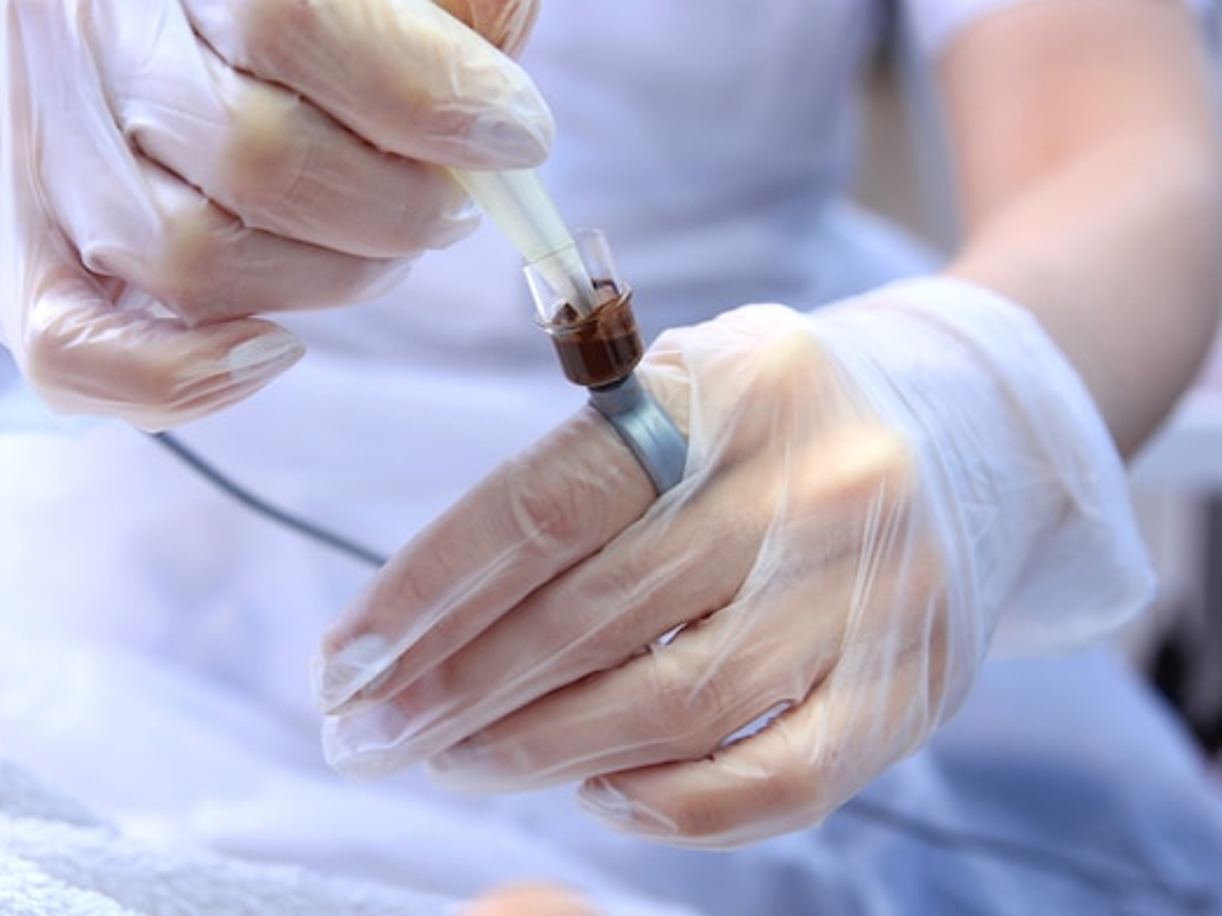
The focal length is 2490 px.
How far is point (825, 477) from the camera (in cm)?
56.5
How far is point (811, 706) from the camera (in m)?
0.564
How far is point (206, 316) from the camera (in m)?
0.532
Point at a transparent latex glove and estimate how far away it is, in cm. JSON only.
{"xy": [751, 573], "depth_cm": 56.2}
